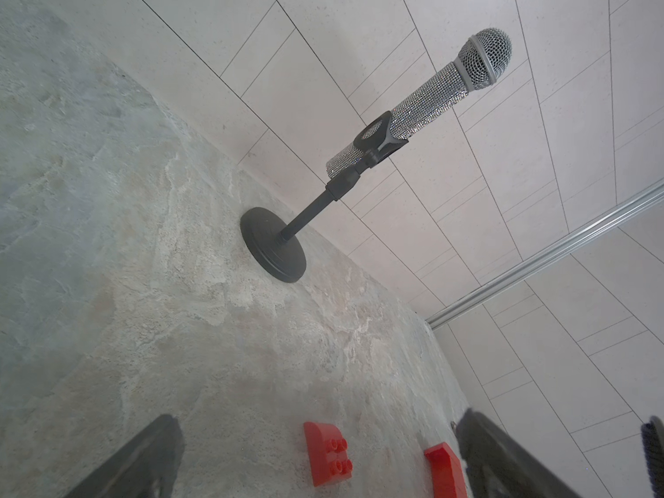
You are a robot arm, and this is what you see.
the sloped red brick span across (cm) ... 4
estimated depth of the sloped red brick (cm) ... 25
